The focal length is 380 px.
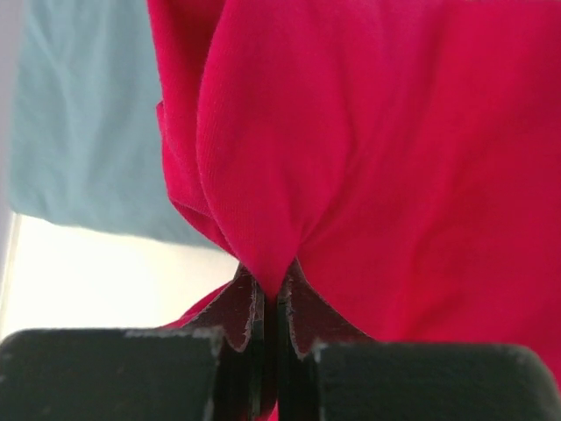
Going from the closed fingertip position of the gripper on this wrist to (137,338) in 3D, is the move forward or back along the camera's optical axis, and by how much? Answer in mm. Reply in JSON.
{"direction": "back", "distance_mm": 115}

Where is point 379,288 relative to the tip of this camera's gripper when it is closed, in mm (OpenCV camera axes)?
(49, 18, 28)

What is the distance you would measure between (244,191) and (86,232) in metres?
0.244

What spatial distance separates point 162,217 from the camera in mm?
248

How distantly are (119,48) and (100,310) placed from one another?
0.657 ft

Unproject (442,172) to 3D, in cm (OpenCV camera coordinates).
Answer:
(7.4, -1.7, 17.4)

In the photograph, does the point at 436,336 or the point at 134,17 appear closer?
the point at 436,336

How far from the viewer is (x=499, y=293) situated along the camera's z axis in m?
0.172

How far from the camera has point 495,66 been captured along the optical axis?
0.166 meters

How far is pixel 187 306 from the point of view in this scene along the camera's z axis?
268 mm

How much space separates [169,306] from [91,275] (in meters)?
0.080

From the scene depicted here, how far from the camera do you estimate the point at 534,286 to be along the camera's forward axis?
0.168 metres

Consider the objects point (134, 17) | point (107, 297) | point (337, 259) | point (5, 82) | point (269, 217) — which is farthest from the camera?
point (5, 82)

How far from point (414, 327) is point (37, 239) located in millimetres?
317

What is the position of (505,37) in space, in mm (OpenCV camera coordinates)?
(97, -75, 163)

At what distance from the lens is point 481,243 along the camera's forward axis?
6.84 inches

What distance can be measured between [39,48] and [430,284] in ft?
1.019

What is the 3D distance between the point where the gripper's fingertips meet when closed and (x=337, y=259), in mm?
38

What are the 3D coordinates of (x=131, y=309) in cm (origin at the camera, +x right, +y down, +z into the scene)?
(-11.4, 7.6, 28.7)

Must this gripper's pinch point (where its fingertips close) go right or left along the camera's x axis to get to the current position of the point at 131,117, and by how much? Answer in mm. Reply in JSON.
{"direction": "left", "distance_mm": 100}

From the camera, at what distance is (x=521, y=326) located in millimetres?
168

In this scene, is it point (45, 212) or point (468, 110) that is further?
point (45, 212)

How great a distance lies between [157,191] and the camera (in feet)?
0.802

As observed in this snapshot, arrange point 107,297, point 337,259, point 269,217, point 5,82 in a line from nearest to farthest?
point 269,217 → point 337,259 → point 107,297 → point 5,82

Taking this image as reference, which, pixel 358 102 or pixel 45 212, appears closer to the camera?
pixel 358 102

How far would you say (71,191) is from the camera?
10.58 inches

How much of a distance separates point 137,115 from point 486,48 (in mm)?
211
